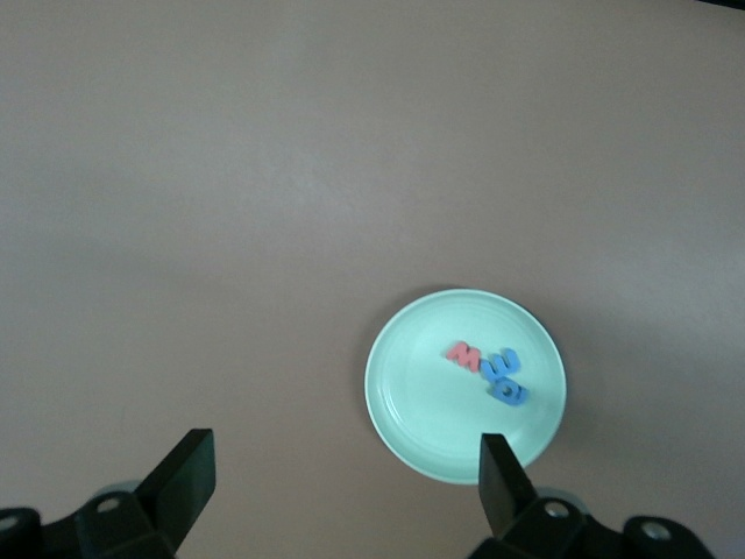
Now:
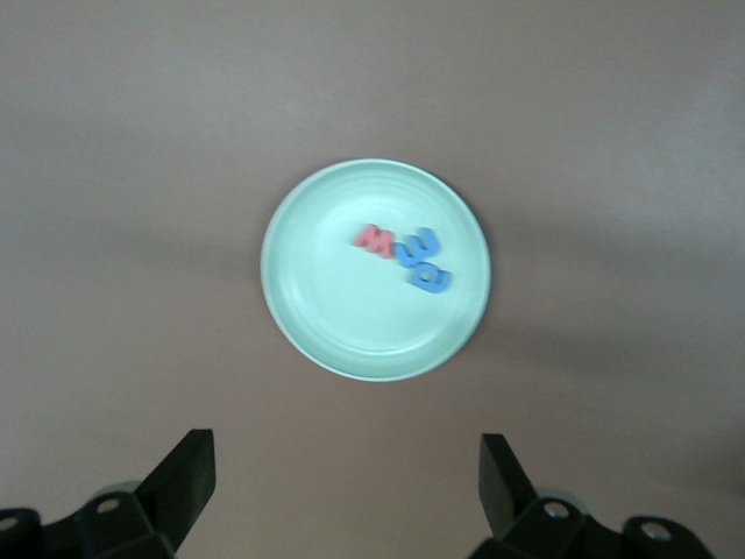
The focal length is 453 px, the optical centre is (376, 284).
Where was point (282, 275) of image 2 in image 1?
[379, 379]
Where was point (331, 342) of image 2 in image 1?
[415, 443]
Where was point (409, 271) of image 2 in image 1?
[492, 385]
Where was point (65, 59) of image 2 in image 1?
[219, 185]
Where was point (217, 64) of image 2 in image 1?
[344, 200]
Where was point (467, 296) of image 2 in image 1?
[543, 411]
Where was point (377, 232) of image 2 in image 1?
[467, 348]
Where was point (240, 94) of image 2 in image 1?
[360, 225]
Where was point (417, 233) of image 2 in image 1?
[501, 352]
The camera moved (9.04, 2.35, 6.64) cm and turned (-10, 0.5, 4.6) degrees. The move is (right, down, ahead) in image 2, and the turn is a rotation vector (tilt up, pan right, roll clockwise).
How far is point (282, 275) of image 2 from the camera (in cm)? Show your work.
Same point in image 1: (379, 379)
Lens distortion: small
With the camera's turn undone = (379, 379) rotated by (10, -0.5, -4.6) degrees = (379, 298)
Parallax in x = 379 - 282 = 97 px
Pixels from centre = 379 - 376 = 3 px
Depth = (focal length · move right - pixels from centre · move ahead) / parallax = (453 · 9.04 - 3 · 6.64) / 97 = (4095.12 - 19.92) / 97 = 4075.2 / 97 = 42.0 cm
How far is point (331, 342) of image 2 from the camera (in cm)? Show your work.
Same point in image 1: (415, 443)
Lens distortion: small
With the camera's turn undone = (415, 443) rotated by (10, -0.5, -4.6) degrees = (418, 355)
Parallax in x = 418 - 331 = 87 px
Pixels from centre = 418 - 376 = 42 px
Depth = (focal length · move right - pixels from centre · move ahead) / parallax = (453 · 9.04 - 42 · 6.64) / 87 = (4095.12 - 278.88) / 87 = 3816.24 / 87 = 43.9 cm
